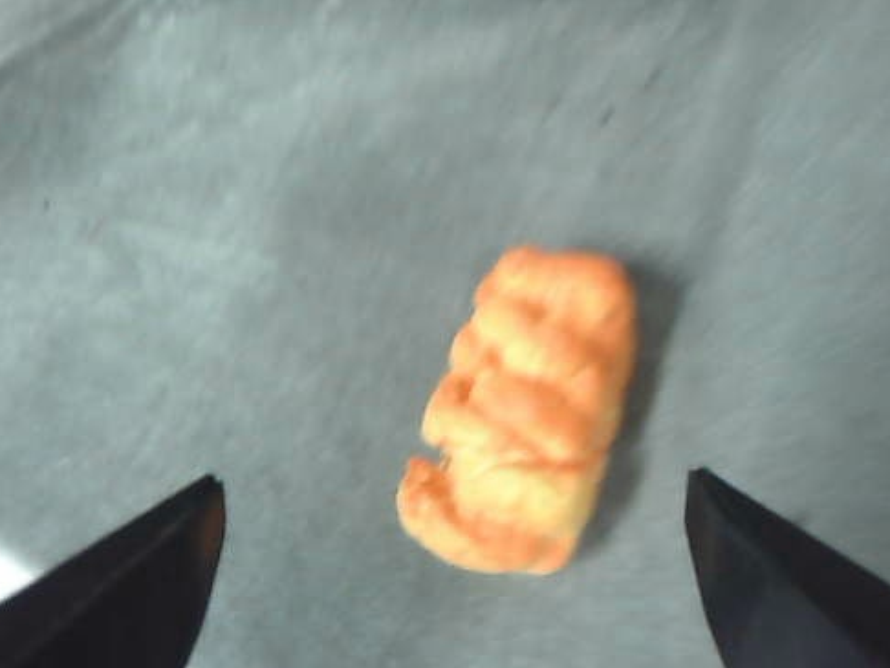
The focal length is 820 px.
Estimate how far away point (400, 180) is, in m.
0.350
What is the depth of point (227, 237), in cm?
37.8
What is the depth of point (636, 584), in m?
0.254
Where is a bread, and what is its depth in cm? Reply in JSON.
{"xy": [526, 407], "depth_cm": 25.2}
